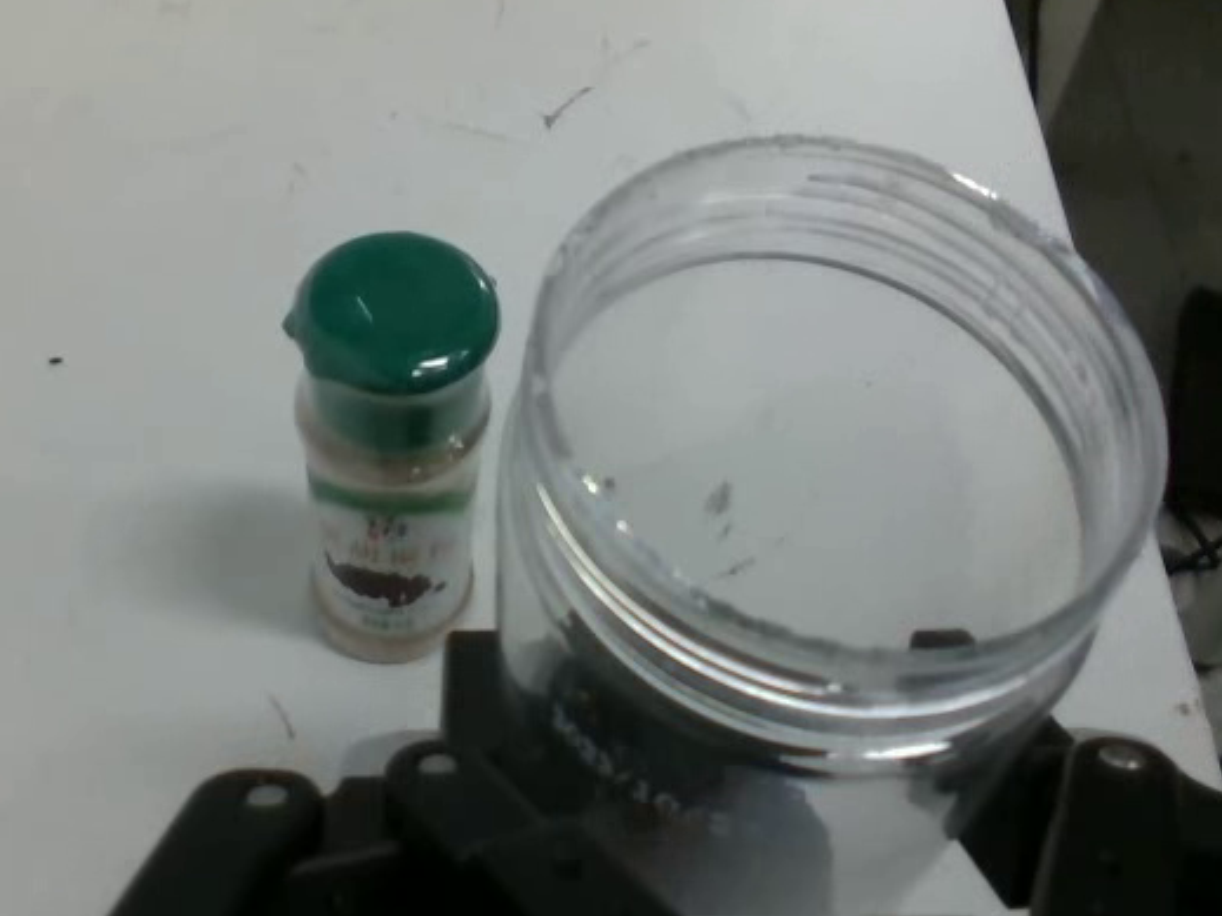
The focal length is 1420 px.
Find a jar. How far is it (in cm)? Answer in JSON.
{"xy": [392, 321], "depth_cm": 24.8}
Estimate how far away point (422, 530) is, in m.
0.283
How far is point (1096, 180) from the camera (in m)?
1.180
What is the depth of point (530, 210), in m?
0.407
